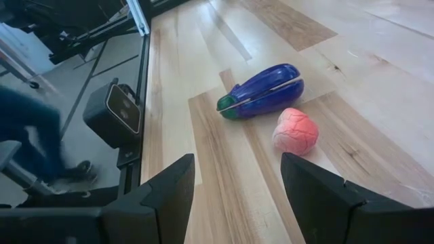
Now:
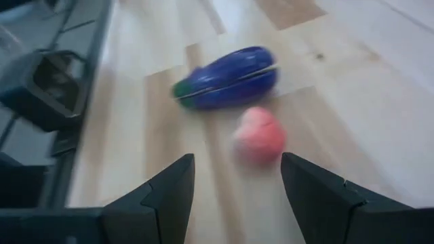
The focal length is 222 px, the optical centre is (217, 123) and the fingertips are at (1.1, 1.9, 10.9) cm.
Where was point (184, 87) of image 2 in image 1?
[225, 101]
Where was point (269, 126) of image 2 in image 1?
[304, 121]
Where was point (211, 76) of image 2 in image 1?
[248, 90]
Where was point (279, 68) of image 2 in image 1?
[302, 79]
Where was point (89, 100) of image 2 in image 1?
[145, 121]
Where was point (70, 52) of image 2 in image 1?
[125, 85]
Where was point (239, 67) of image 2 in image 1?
[270, 81]
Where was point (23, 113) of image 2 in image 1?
[100, 135]
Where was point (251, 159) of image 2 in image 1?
[291, 149]
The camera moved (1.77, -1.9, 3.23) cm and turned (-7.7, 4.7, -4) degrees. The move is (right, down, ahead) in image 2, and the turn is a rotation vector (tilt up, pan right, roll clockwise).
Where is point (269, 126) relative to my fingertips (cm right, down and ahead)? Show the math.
Match in image 1: (304, 121)
Lens distortion: small
With the camera's turn undone = (304, 121) rotated by (7.7, -4.7, 4) degrees = (285, 97)
Parallax in y = 97 − 126 = -29 px
Pixels from centre = 97 − 123 = -26 px
Depth = (focal length × move down − pixels from centre × move ahead) ÷ parallax = (222 × (-1.9) − (-26) × 3.23) ÷ (-29) = (-421.8 − (-83.98)) ÷ (-29) = -337.82 ÷ (-29) = 11.6 cm
Right of the camera = (x − centre x) × depth ÷ focal length = (269 − 217) × 11.6 ÷ 222 = 2.7 cm
Down from the camera = (y − centre y) × depth ÷ focal length = (126 − 123) × 11.6 ÷ 222 = 0.2 cm
From the fingertips = (right, down, depth) − fingertips = (2.7, 0.2, 11.6) − (1.1, 1.9, 10.9) = (1.6, -1.7, 0.7) cm
If I closed now, would that point be between the fingertips? maybe
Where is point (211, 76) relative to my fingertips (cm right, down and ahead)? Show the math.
Match in image 1: (248, 90)
Lens distortion: small
With the camera's turn undone = (248, 90) rotated by (7.7, -4.7, 4) degrees = (234, 61)
Parallax in x = 234 − 211 = 23 px
Pixels from centre = 234 − 217 = 17 px
Depth = (focal length × move right − pixels from centre × move ahead) ÷ parallax = (222 × 1.77 − 17 × 3.23) ÷ 23 = (392.94 − 54.91) ÷ 23 = 338.03 ÷ 23 = 14.7 cm
Right of the camera = (x − centre x) × depth ÷ focal length = (211 − 217) × 14.7 ÷ 222 = -0.4 cm
Down from the camera = (y − centre y) × depth ÷ focal length = (76 − 123) × 14.7 ÷ 222 = -3.1 cm
From the fingertips = (right, down, depth) − fingertips = (-0.4, -3.1, 14.7) − (1.1, 1.9, 10.9) = (-1.5, -5.0, 3.8) cm
If I closed now, would that point be between the fingertips? no
